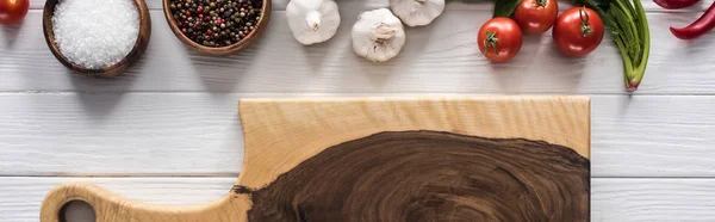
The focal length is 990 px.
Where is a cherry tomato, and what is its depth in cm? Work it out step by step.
Pixel: (578, 31)
Opposite edges: (559, 49), (597, 13)
Span in the image = √((597 − 559)² + (49 − 13)²) = 52 px
Physical span ≈ 4.1 cm
Distance = focal length × physical span ÷ span in the image = 990 × 4.1 ÷ 52 = 78.1 cm
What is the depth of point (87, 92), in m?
0.816
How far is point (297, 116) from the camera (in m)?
0.779
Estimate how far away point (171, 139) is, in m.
0.814
